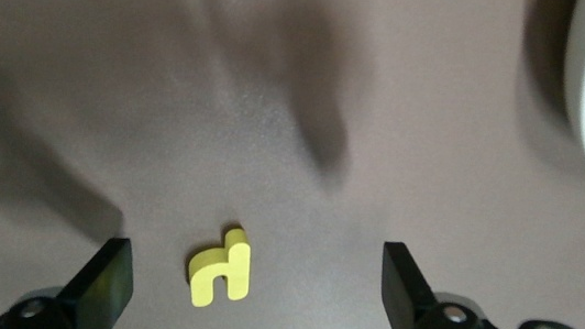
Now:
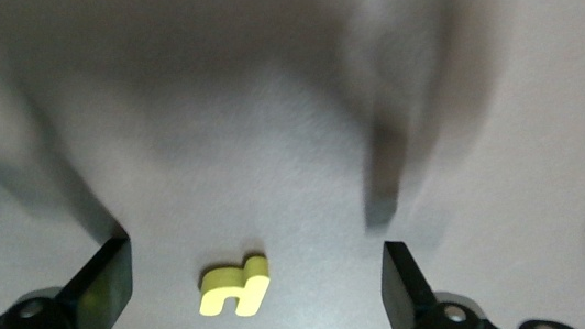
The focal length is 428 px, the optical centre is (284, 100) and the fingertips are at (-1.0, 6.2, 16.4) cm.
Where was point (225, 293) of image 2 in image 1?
[211, 272]
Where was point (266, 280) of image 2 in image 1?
[248, 248]
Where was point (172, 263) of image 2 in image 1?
[155, 251]
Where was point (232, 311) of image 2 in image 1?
[224, 296]
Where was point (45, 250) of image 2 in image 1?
[41, 246]
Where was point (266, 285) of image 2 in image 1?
[249, 256]
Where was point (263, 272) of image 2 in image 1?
[242, 241]
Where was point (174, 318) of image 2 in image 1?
[167, 311]
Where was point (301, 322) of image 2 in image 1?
[299, 305]
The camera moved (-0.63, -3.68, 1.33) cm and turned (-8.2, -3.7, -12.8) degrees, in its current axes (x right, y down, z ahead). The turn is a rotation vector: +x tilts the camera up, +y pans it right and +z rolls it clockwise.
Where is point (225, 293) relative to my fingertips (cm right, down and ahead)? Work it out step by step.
Same point in image 1: (211, 272)
Lens distortion: small
With the camera's turn undone = (211, 272) rotated by (8.2, 3.7, 12.8) degrees = (214, 187)
Parallax in y = 187 - 293 = -106 px
Pixels from centre = 187 - 100 = 87 px
Depth = (focal length * move down - pixels from centre * move ahead) / parallax = (428 * (-3.68) - 87 * 1.33) / (-106) = (-1575.04 - 115.71) / (-106) = -1690.75 / (-106) = 16.0 cm
Right of the camera = (x - centre x) * depth / focal length = (225 - 284) * 16.0 / 428 = -2.2 cm
Down from the camera = (y - centre y) * depth / focal length = (293 - 100) * 16.0 / 428 = 7.2 cm
Offset = (right, down, depth) - fingertips = (-2.2, 7.2, 16.0) - (-1.0, 6.2, 16.4) = (-1.2, 1.0, -0.4) cm
If I closed now, would that point be between the fingertips? yes
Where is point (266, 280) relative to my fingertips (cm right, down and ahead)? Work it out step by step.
Same point in image 1: (248, 248)
Lens distortion: small
With the camera's turn undone = (248, 248) rotated by (8.2, 3.7, 12.8) degrees = (252, 174)
Parallax in y = 174 - 280 = -106 px
Pixels from centre = 174 - 100 = 74 px
Depth = (focal length * move down - pixels from centre * move ahead) / parallax = (428 * (-3.68) - 74 * 1.33) / (-106) = (-1575.04 - 98.42) / (-106) = -1673.46 / (-106) = 15.8 cm
Right of the camera = (x - centre x) * depth / focal length = (266 - 284) * 15.8 / 428 = -0.7 cm
Down from the camera = (y - centre y) * depth / focal length = (280 - 100) * 15.8 / 428 = 6.6 cm
Offset = (right, down, depth) - fingertips = (-0.7, 6.6, 15.8) - (-1.0, 6.2, 16.4) = (0.3, 0.4, -0.6) cm
If I closed now, would that point be between the fingertips? yes
